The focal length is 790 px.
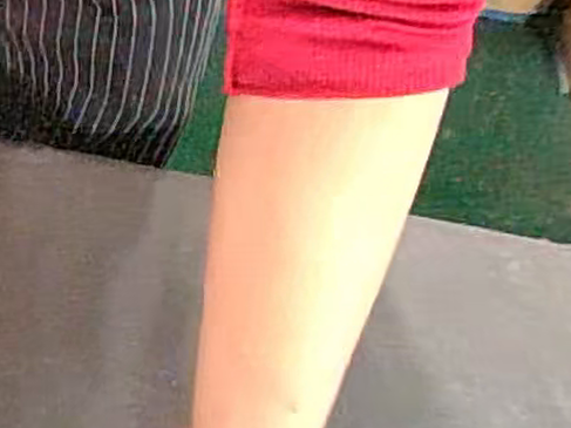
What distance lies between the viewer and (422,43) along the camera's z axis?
11.63 inches

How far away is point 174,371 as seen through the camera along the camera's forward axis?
1.514 ft

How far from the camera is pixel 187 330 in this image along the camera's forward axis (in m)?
0.478

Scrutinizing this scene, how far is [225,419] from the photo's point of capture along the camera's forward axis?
12.67 inches

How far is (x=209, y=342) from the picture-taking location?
33.5 centimetres

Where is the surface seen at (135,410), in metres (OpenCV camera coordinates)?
(-0.086, 0.112, 0.446)

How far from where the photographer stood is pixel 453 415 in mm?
510

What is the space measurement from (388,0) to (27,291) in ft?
0.940

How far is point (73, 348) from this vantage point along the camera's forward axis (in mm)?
456

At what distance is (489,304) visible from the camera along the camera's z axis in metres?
0.550

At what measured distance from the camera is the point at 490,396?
1.716ft

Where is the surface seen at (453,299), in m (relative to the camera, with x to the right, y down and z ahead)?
(0.095, 0.053, 0.541)

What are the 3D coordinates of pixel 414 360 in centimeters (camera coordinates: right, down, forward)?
(6.9, 8.7, 51.3)
